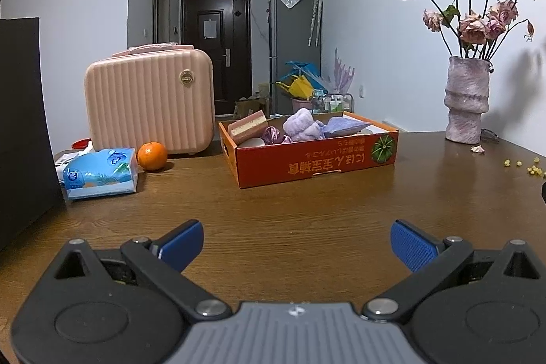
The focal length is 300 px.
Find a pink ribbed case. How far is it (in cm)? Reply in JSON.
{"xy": [147, 93], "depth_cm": 56.3}
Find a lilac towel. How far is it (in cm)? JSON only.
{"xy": [300, 127], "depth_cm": 53.6}
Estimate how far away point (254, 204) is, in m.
0.431
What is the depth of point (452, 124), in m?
0.754
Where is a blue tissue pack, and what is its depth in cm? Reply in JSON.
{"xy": [106, 171], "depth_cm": 41.9}
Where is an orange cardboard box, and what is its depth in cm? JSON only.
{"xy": [298, 160], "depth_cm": 50.2}
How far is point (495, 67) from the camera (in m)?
0.806
